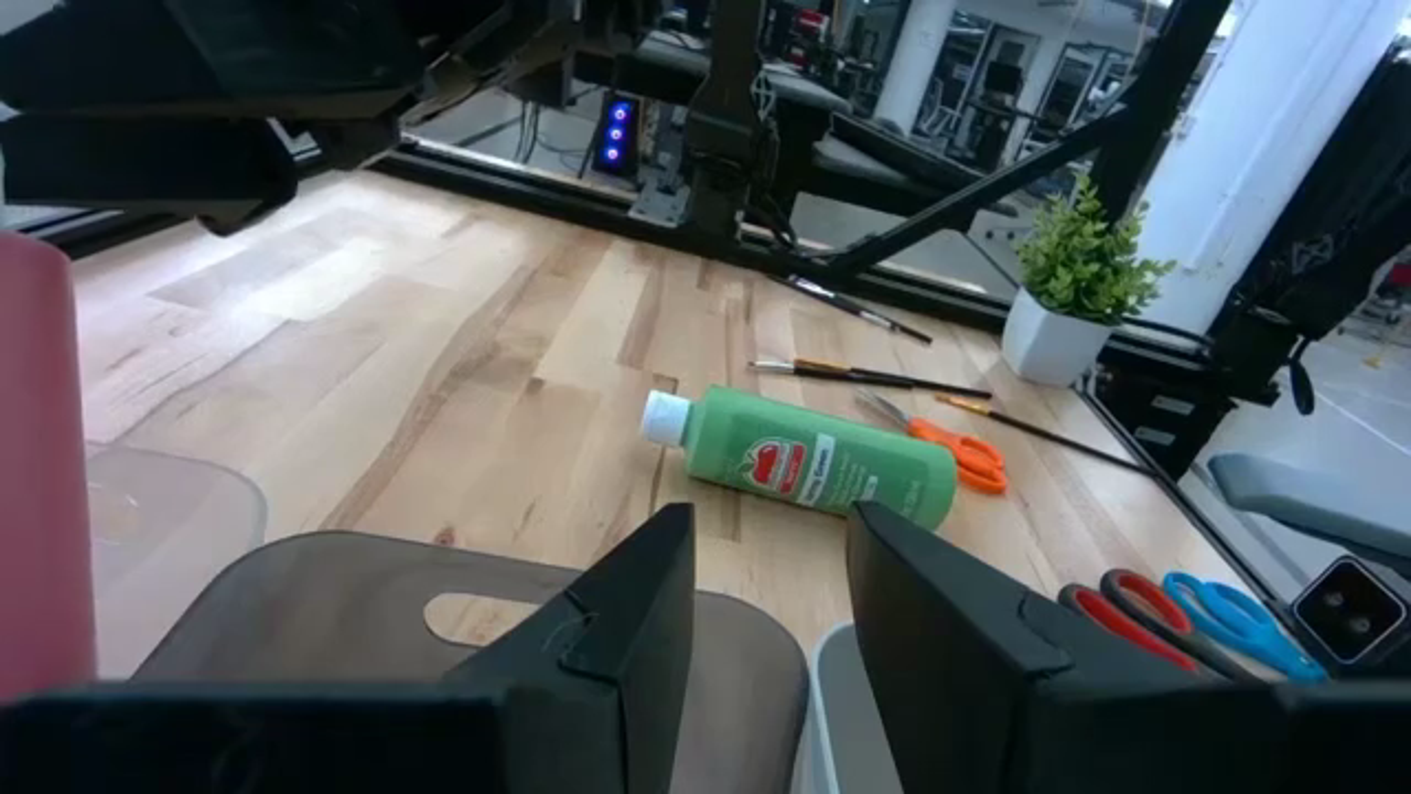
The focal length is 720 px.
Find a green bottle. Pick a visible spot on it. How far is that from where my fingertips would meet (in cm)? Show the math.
Where the fingertips would meet: at (778, 528), depth ≈ 11.0 cm
Green bottle: at (816, 459), depth ≈ 35.4 cm
Ahead = object depth − fingertip depth = 35.4 − 11.0 = 24.4 cm
Right of the fingertips ≈ 4.2 cm
Down from the fingertips ≈ 0.9 cm
Straight-line distance = √(ahead² + right² + down²) = √(24.4² + 4.2² + 0.9²) = 24.8 cm
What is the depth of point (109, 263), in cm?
42.0
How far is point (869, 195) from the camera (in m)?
1.125
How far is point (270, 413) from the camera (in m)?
0.340
